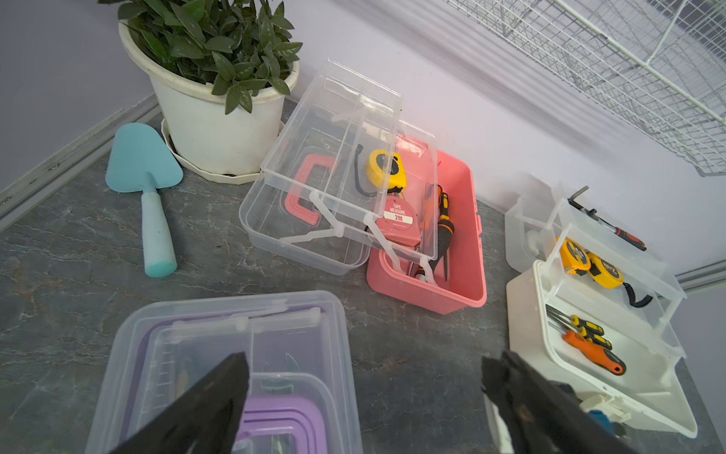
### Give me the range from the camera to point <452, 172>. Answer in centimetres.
49.5 cm

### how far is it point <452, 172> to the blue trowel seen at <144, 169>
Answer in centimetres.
48.0 cm

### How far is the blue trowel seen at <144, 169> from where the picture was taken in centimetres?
31.8 cm

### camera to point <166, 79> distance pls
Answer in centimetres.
22.9 cm

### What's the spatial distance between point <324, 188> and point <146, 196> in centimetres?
21.5 cm

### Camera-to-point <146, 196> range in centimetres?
29.6 cm

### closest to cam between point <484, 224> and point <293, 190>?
point <293, 190>

